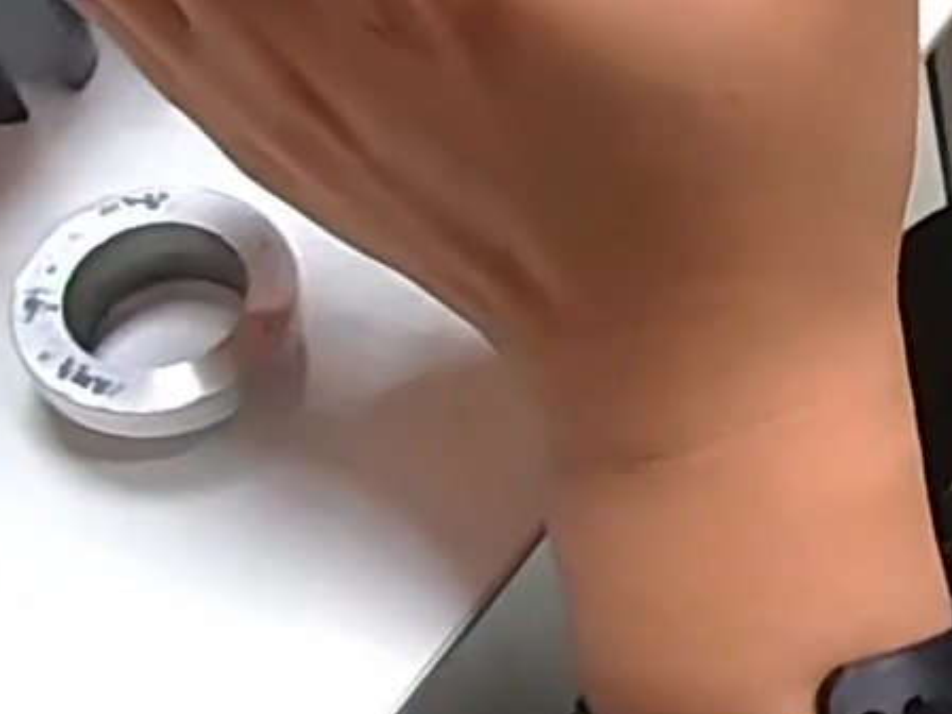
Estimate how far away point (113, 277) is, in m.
0.25
